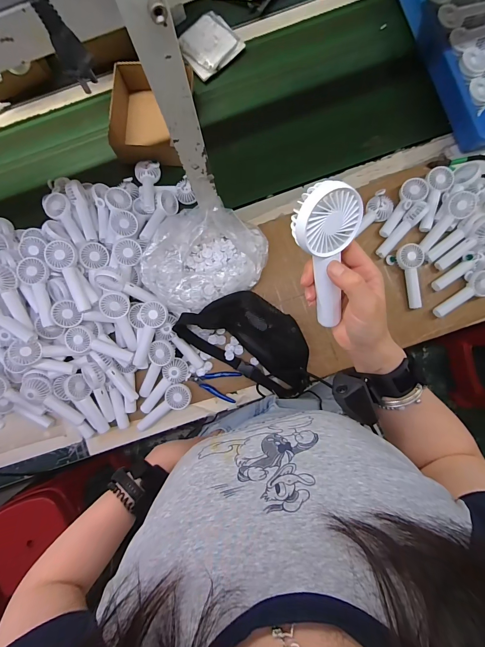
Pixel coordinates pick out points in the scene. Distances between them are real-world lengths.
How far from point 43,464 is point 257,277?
0.656 metres

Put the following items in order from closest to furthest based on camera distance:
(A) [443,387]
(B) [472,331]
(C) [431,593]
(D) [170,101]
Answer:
(C) [431,593]
(D) [170,101]
(B) [472,331]
(A) [443,387]

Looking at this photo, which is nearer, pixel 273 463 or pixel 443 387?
pixel 273 463

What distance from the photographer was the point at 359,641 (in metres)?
0.147

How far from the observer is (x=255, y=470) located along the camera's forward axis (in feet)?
0.845

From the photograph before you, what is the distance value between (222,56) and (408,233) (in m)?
0.626

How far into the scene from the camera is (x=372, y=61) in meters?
0.757

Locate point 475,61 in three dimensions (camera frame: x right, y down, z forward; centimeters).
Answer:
(49.3, -55.5, 62.9)

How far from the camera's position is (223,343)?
68.9 cm

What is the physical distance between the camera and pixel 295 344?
24.56 inches

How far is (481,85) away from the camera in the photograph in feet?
2.097

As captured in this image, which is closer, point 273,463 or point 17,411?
point 273,463

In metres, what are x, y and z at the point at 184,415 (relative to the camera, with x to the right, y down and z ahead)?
(-0.135, 0.213, 0.687)

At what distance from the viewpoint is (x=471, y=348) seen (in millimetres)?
1153

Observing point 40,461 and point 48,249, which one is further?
point 40,461

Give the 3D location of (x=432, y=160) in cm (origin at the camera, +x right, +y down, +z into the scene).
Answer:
(44.3, -37.9, 69.3)

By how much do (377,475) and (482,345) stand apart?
3.862 ft

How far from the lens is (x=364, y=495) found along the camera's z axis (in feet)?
0.702

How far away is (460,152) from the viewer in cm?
70.7

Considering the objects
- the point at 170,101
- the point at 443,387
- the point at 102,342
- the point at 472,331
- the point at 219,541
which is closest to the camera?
the point at 219,541

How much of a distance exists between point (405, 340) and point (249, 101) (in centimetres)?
72.9

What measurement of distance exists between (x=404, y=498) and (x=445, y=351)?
1.319 m

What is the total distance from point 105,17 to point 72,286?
43.3 cm
